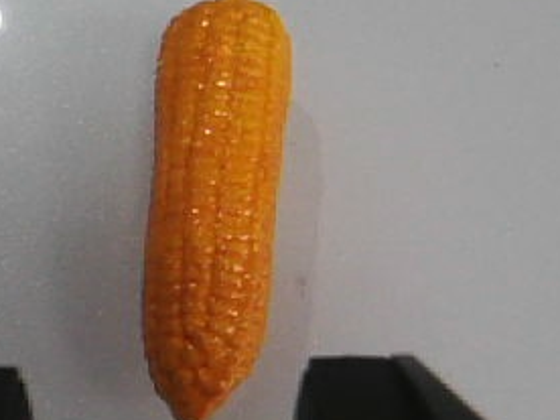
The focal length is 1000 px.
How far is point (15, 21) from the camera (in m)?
0.375
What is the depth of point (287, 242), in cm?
33.5
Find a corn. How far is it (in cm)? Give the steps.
Pixel: (224, 51)
Opposite edges: (150, 205), (273, 214)
Size in pixels = √((273 − 150)² + (214 − 205)²) = 123 px
True size ≈ 3.7 cm
Distance = focal length × true size / size in pixels = 1000 × 3.7 / 123 = 30.1 cm
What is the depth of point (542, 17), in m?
0.361
